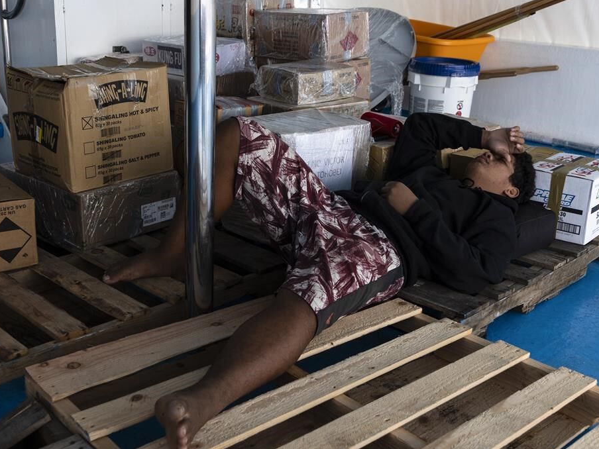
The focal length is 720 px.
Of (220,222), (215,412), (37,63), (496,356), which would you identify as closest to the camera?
(215,412)

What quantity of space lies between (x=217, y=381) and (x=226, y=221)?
4.91 feet

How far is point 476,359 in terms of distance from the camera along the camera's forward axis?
2.06 meters

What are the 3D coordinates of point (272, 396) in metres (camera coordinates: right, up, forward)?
(-0.07, -0.42, 1.77)

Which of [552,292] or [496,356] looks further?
[552,292]

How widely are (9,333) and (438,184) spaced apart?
1.53 metres

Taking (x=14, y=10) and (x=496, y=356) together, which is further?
(x=14, y=10)

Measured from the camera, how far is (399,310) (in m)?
2.34

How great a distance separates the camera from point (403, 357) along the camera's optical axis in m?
2.03

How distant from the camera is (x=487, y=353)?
82.8 inches

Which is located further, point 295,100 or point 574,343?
point 295,100

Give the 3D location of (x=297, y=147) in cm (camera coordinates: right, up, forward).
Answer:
(-1, 29, 273)

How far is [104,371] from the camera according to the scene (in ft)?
6.03

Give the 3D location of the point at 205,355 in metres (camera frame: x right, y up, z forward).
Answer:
(-0.27, -0.38, 2.07)

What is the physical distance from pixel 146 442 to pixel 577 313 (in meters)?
1.72

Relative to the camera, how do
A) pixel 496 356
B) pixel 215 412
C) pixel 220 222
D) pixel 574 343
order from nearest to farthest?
pixel 215 412 → pixel 496 356 → pixel 574 343 → pixel 220 222

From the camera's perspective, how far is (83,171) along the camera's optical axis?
8.70 feet

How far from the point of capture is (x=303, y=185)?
2.37m

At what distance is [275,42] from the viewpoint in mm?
3939

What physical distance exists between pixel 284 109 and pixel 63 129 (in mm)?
1089

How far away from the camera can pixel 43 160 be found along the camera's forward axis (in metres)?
2.75

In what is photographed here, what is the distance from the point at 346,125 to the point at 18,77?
1.29 metres

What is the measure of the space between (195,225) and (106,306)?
0.51 metres
